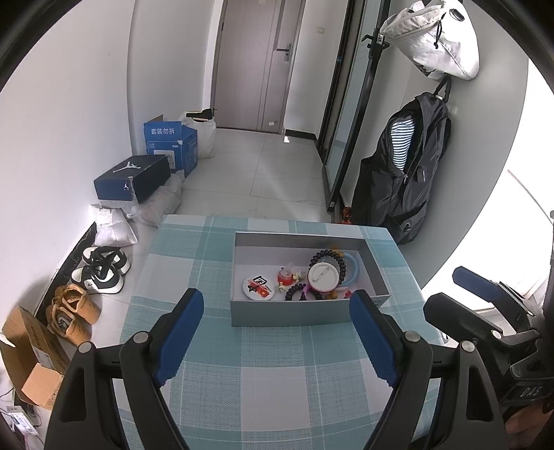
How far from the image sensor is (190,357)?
0.623 ft

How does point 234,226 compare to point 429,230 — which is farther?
point 429,230

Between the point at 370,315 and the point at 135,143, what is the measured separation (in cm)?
143.2

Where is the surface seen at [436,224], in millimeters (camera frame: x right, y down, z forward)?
(420, -7, 459)

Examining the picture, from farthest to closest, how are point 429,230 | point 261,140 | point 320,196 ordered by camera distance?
point 261,140 → point 320,196 → point 429,230

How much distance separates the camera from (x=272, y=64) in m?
1.85

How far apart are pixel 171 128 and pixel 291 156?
3.474 feet

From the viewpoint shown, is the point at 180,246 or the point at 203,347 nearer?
the point at 203,347

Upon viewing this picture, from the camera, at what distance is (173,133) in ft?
3.60

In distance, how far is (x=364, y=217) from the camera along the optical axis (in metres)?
0.58

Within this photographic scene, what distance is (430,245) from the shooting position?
0.47 meters

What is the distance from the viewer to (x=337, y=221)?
1055 millimetres

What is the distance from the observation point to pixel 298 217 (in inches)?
45.24

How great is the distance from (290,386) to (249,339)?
7.1 centimetres

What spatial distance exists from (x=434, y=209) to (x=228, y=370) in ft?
1.93

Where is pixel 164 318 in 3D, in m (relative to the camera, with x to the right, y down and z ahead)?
(-0.047, 0.038, 0.075)

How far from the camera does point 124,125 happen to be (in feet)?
2.87

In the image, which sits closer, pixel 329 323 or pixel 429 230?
pixel 329 323

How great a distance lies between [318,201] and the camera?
130.7cm

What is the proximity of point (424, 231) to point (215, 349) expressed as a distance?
1.916ft

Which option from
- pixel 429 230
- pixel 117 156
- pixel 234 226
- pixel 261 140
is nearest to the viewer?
pixel 234 226

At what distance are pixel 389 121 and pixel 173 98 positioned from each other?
1.64 metres

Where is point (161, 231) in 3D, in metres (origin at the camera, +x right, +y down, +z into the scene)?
(-0.191, 0.008, 0.324)
